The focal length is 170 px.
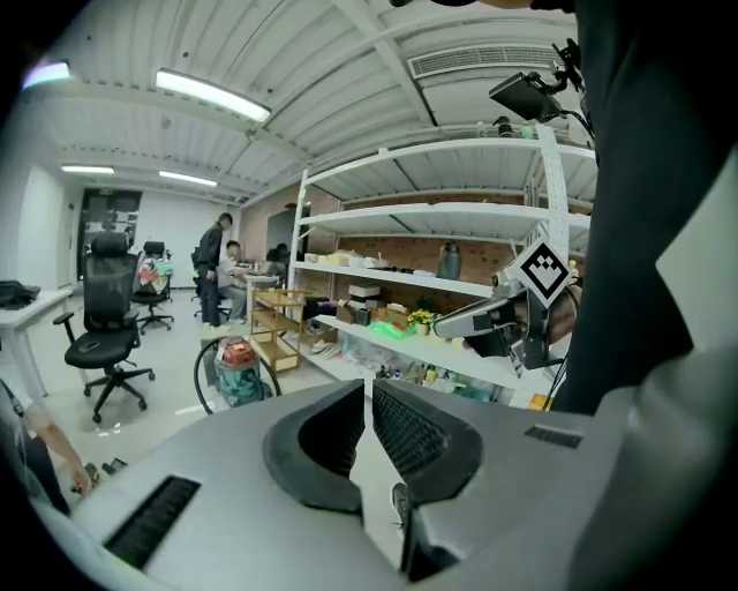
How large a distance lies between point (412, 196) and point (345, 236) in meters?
0.92

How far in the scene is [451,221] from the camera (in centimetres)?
108.8

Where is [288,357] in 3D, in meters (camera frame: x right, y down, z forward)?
(-0.762, 0.585, 1.494)

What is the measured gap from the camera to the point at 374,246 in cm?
191.0

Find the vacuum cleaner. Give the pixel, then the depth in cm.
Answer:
(239, 373), 94.2 cm

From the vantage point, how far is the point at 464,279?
1.43 metres

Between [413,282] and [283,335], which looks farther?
[283,335]

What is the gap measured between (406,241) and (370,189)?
0.67 m

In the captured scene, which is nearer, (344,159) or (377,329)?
(377,329)

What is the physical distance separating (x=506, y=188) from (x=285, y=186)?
3.57 m

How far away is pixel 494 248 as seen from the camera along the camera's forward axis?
1270mm

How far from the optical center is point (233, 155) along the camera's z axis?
2.19 meters

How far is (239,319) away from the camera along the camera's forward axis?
242.6cm

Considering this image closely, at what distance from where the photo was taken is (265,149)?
2193mm

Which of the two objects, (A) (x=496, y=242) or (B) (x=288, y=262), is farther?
(B) (x=288, y=262)

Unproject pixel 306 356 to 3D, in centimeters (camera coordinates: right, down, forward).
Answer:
(-62.7, 59.9, 159.3)

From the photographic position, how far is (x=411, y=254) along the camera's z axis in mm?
1686

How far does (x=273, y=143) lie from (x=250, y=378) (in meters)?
3.01
